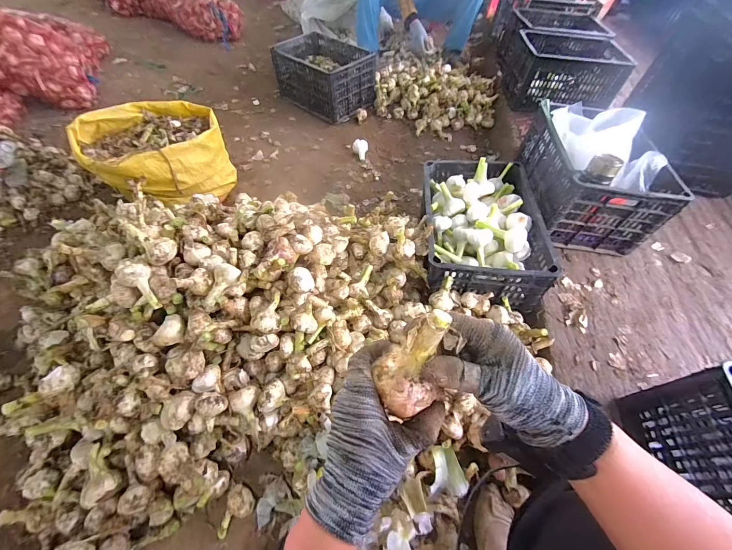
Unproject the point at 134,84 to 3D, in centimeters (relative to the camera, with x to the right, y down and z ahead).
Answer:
(-115.4, -94.7, 154.3)

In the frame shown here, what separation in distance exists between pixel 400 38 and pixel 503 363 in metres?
2.061

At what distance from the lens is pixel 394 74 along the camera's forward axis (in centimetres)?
152.7

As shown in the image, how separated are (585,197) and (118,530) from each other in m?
1.226

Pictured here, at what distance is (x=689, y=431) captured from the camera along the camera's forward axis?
0.535 meters

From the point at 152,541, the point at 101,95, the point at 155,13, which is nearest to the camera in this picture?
the point at 152,541

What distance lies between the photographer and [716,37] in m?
1.009

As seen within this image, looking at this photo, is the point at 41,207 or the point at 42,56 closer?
the point at 41,207

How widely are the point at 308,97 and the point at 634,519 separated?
5.363ft

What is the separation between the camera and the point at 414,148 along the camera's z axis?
1.373 metres

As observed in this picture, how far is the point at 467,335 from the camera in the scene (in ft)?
0.840

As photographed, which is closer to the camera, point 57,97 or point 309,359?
point 309,359

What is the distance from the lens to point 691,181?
3.580ft

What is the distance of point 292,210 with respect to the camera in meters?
0.675

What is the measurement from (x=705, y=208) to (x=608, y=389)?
849mm

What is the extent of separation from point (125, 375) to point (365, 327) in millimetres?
469

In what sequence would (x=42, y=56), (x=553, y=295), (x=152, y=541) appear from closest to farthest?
(x=152, y=541) < (x=553, y=295) < (x=42, y=56)

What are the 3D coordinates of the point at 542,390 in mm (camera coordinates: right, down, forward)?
(133, 87, 234)

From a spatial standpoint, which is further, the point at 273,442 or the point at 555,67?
the point at 555,67

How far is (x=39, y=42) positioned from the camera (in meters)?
1.278

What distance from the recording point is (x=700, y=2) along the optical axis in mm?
1082

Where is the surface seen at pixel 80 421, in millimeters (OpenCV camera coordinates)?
(-535, 275, 580)

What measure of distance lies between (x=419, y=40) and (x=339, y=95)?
75.8cm
